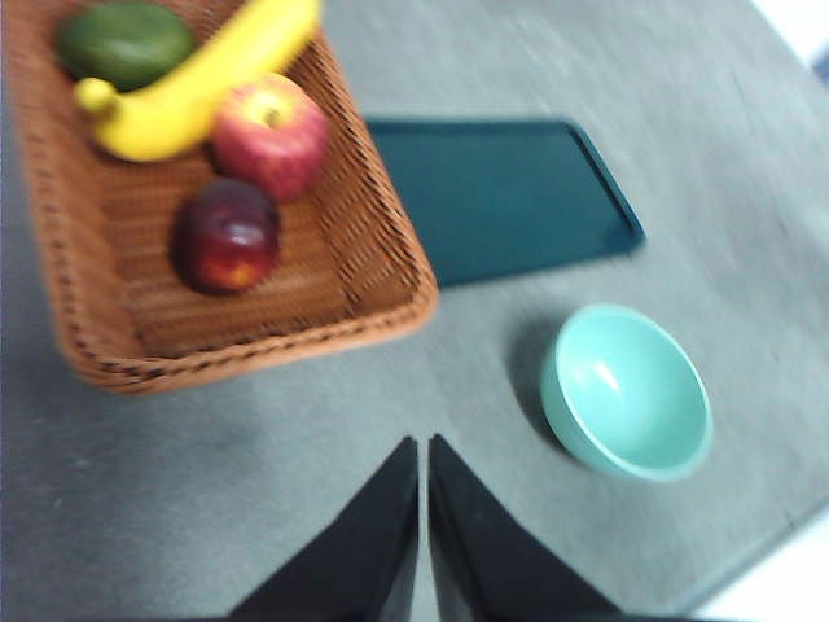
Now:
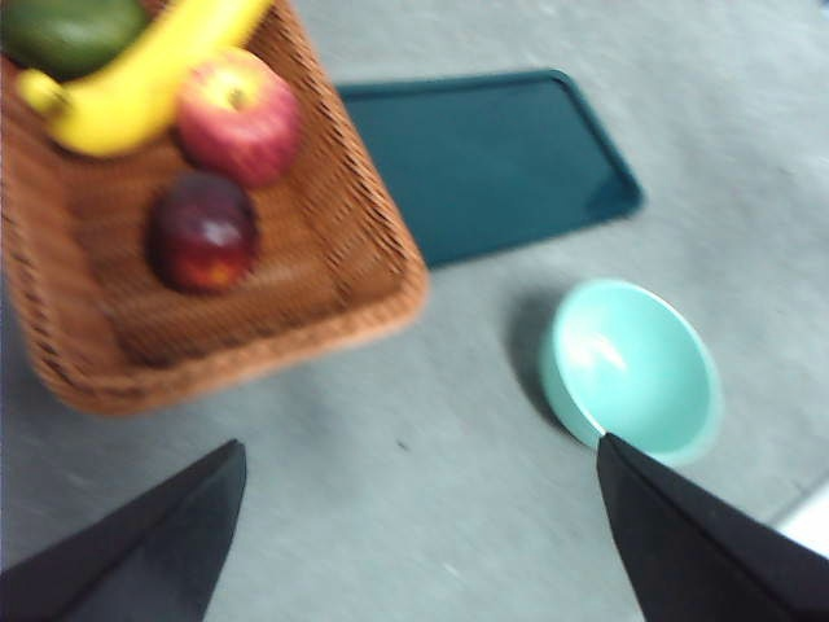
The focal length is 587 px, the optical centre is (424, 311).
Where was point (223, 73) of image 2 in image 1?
[262, 93]
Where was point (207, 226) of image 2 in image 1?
[234, 227]
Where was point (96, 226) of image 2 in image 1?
[128, 225]
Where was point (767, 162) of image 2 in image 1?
[765, 215]
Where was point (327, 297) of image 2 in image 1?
[337, 306]
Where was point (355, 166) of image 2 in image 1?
[376, 186]
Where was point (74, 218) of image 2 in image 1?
[109, 216]
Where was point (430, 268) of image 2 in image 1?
[439, 286]
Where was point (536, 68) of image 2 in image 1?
[549, 116]
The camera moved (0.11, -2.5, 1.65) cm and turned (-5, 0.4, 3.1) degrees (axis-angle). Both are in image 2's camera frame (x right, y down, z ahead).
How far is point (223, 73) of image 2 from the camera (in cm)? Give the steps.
In image 1: (262, 93)
Lens distortion: small
With the camera's turn undone = (262, 93) rotated by (5, -0.4, -3.1) degrees = (238, 42)
Shift in y = 42 - 73 = -31 px
Pixels from centre = 42 - 311 = -269 px
Depth = (focal length · move down - pixels from centre · move ahead) / shift = (587 · (-2.5) - (-269) · 1.65) / (-31) = (-1467.5 - (-443.85)) / (-31) = -1023.65 / (-31) = 33.0 cm
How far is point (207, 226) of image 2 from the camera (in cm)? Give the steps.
In image 1: (234, 227)
Lens distortion: small
With the camera's turn undone = (234, 227) rotated by (5, -0.4, -3.1) degrees = (221, 184)
Shift in y = 184 - 226 = -42 px
Pixels from centre = 184 - 311 = -127 px
Depth = (focal length · move down - pixels from centre · move ahead) / shift = (587 · (-2.5) - (-127) · 1.65) / (-42) = (-1467.5 - (-209.55)) / (-42) = -1257.95 / (-42) = 30.0 cm
